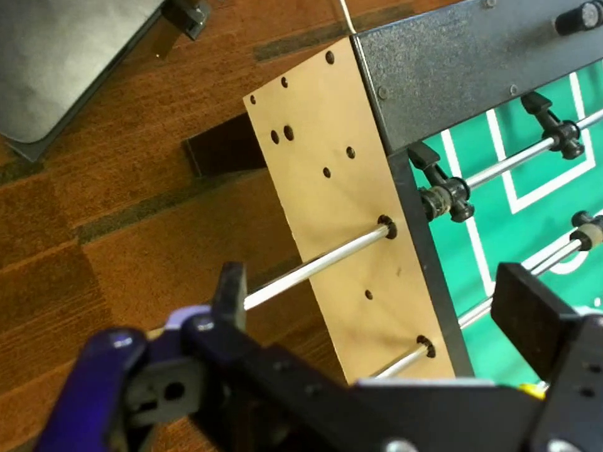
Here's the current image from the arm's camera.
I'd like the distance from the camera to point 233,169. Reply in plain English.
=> The camera's distance to point 233,169 comes out to 97.3cm.
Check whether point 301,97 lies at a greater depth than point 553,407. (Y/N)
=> Y.
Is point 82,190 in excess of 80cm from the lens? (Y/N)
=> Y.
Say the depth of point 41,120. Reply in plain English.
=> In this image, the depth of point 41,120 is roughly 34.4cm.
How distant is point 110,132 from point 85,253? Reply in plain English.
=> The distance of point 85,253 from point 110,132 is about 33.3cm.
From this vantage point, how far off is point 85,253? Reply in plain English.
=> The camera's distance to point 85,253 comes out to 121.2cm.
